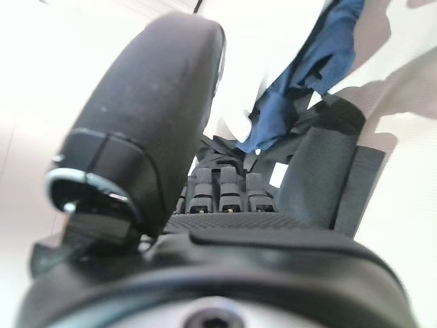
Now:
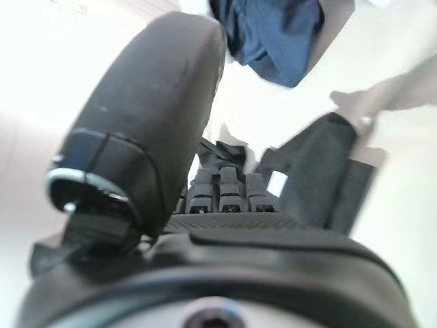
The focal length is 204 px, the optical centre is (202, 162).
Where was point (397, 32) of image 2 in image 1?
[403, 10]
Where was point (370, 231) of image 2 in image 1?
[381, 225]
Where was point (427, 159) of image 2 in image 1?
out of view
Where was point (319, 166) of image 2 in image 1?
[324, 154]
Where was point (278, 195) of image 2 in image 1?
[279, 186]
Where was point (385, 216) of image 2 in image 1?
[398, 208]
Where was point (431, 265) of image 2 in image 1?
out of view
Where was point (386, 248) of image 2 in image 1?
[400, 243]
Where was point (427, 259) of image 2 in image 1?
out of view
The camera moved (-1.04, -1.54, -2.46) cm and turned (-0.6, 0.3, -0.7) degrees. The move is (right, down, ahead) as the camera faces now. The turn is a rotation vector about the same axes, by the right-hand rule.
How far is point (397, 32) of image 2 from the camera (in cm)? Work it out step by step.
Same point in image 1: (403, 10)
Lens distortion: too large to triangulate
Depth: about 29.5 cm
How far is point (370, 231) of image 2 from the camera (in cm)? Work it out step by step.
Same point in image 1: (381, 225)
Lens distortion: small
Without the rotation = (381, 225) rotated by (0.6, -0.3, 0.7) degrees = (378, 225)
Parallax in x = 378 - 370 = 8 px, too small to triangulate
Depth: about 25.3 cm
